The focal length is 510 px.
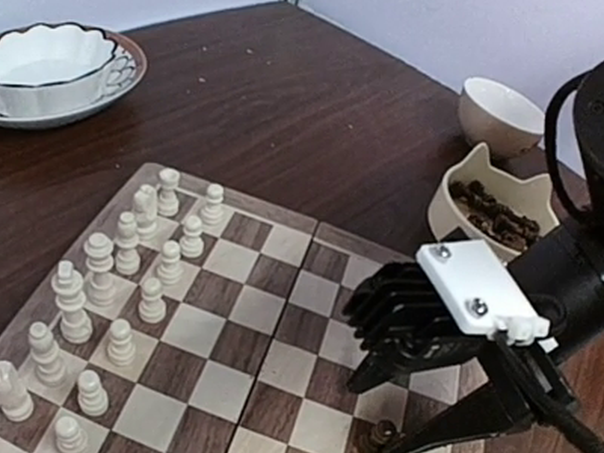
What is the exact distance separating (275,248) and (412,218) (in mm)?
161

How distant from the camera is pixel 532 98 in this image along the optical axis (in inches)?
27.17

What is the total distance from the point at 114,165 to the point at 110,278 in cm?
16.5

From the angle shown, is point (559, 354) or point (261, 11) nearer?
point (559, 354)

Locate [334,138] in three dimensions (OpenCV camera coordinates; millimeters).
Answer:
(33, -91, 520)

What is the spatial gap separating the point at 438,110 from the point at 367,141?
0.537 ft

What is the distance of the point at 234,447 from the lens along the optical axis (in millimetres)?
238

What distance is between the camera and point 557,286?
0.203 metres

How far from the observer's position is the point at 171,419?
0.791 ft

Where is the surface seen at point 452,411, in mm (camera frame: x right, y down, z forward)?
(69, 83, 213)

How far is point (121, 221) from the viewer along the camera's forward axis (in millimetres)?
278

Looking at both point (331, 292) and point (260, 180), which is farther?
point (260, 180)

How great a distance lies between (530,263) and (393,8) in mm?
672

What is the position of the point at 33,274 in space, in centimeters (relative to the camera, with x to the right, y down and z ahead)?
(-18.2, 2.9, 31.2)

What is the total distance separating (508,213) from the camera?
458 millimetres

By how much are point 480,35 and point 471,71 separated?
60 mm

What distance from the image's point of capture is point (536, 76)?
2.210 feet

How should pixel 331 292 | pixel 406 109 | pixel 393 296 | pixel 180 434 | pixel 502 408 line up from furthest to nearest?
pixel 406 109 → pixel 331 292 → pixel 180 434 → pixel 502 408 → pixel 393 296

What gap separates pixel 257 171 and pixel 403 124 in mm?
221

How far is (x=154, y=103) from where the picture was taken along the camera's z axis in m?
0.493

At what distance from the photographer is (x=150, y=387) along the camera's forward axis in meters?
0.251

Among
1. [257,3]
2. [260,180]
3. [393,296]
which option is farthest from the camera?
[257,3]

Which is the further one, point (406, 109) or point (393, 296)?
point (406, 109)
